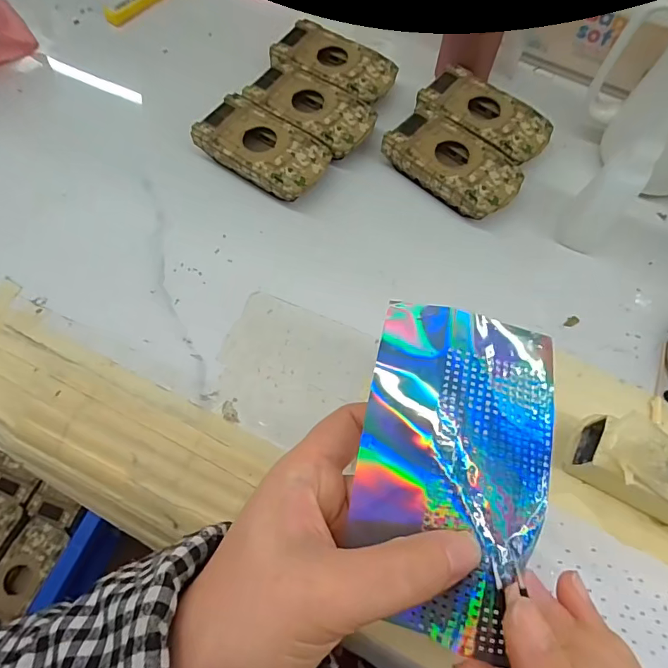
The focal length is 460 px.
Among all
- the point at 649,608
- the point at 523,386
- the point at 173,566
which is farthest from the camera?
the point at 649,608

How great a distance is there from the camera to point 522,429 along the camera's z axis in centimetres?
18.0

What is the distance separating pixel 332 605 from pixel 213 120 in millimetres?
317

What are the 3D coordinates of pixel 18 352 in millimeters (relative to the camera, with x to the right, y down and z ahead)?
(-196, 12, 285)

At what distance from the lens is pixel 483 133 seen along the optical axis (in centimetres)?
33.3

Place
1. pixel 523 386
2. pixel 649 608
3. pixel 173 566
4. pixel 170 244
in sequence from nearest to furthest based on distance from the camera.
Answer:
pixel 173 566, pixel 523 386, pixel 649 608, pixel 170 244

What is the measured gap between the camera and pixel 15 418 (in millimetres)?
269

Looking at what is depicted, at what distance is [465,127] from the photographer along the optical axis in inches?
13.18

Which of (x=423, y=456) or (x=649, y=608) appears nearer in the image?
(x=423, y=456)

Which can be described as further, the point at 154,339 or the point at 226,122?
the point at 226,122

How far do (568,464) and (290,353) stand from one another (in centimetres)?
17.7

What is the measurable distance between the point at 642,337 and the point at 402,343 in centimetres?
20.2

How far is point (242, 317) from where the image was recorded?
30.0 centimetres

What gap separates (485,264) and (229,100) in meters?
0.222

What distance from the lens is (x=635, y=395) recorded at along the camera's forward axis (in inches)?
11.06

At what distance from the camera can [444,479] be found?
0.171 m

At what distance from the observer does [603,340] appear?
29.7cm

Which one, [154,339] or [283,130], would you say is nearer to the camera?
[154,339]

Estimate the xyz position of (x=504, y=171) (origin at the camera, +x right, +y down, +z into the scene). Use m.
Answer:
(0.120, -0.114, 0.322)

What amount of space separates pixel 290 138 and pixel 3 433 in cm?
26.4

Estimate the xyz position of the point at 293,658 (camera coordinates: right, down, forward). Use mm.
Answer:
(-12, 99, 140)

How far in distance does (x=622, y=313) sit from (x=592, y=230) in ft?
0.193

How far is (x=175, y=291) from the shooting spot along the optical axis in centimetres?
30.6
